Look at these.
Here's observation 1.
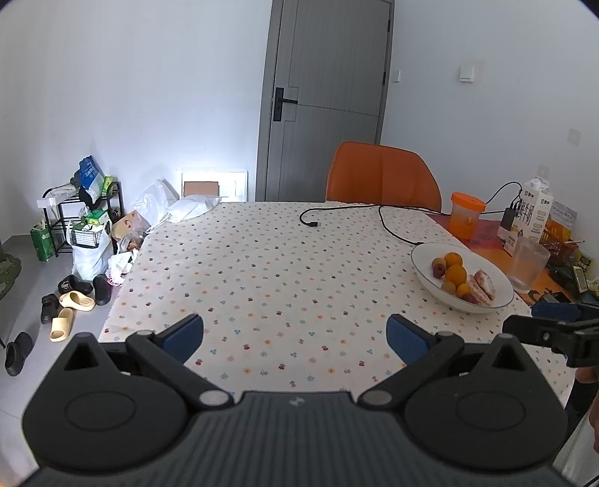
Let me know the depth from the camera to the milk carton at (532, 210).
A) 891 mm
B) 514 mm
B) 514 mm
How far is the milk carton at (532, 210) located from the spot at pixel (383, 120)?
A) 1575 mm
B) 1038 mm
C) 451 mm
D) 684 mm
A) 1575 mm
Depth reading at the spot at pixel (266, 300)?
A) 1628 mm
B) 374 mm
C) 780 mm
B) 374 mm
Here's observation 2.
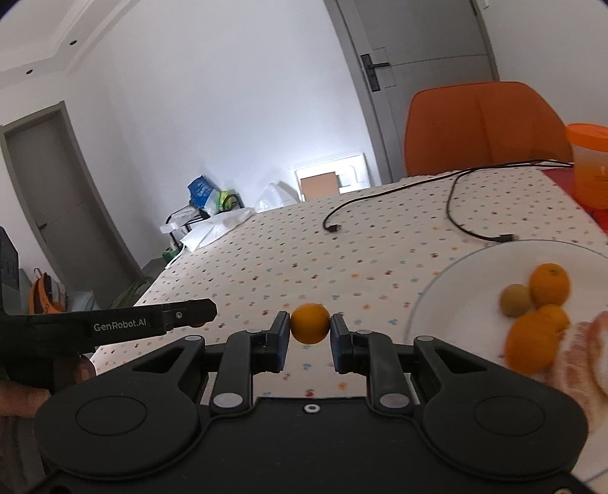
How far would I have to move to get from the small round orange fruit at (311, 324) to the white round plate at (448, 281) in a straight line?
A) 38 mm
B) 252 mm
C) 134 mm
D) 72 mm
C) 134 mm
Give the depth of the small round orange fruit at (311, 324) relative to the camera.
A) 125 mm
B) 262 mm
A) 125 mm
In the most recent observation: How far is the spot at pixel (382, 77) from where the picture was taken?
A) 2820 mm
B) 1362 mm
B) 1362 mm
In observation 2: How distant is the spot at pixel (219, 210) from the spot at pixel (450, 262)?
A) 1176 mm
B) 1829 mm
B) 1829 mm
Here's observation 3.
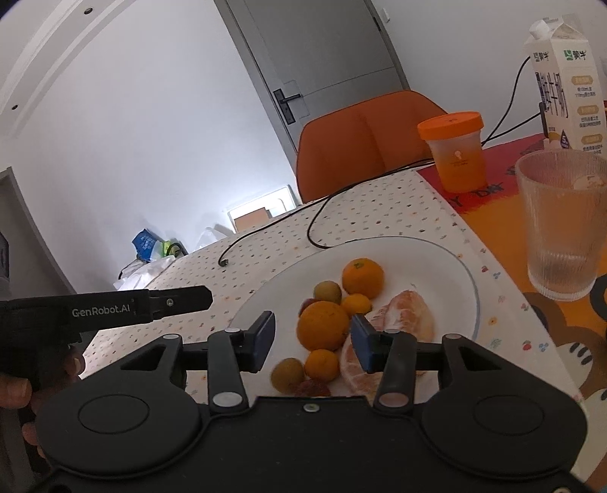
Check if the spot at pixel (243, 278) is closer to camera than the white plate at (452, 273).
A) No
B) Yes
A) No
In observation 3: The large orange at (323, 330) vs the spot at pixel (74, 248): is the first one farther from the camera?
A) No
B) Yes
A) No
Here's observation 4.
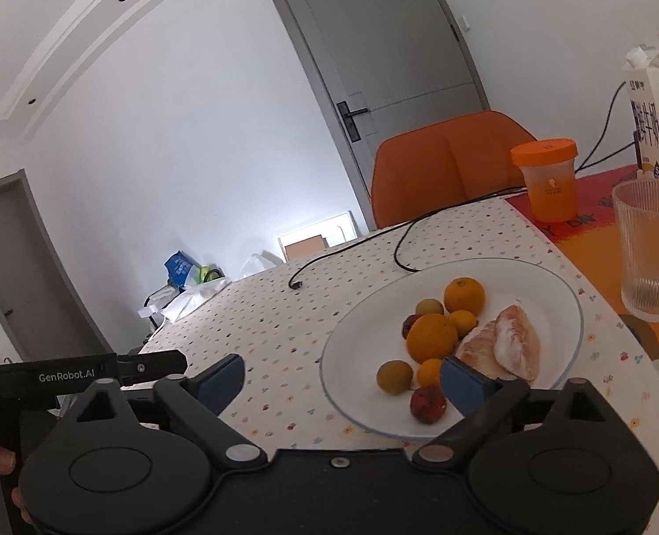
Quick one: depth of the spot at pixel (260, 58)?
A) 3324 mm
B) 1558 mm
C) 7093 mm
B) 1558 mm
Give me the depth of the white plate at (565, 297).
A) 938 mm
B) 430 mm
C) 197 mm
C) 197 mm
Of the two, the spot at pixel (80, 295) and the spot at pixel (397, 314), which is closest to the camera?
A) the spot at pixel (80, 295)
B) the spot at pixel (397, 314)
B) the spot at pixel (397, 314)
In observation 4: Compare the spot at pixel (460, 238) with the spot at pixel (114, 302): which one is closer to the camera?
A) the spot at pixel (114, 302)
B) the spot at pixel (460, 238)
B) the spot at pixel (460, 238)
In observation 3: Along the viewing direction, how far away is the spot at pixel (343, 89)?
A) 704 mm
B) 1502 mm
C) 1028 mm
B) 1502 mm
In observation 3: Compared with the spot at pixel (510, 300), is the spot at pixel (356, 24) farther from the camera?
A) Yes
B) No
A) Yes
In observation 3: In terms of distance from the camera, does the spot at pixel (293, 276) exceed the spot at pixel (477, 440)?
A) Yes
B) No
A) Yes
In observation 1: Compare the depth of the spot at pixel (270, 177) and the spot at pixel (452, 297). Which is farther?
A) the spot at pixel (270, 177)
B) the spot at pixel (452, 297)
A) the spot at pixel (270, 177)
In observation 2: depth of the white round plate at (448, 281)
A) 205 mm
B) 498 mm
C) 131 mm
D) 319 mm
A) 205 mm
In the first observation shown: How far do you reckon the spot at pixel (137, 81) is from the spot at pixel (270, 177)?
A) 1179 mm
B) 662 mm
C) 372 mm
A) 1179 mm
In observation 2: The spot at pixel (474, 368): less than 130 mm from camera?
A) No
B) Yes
B) Yes
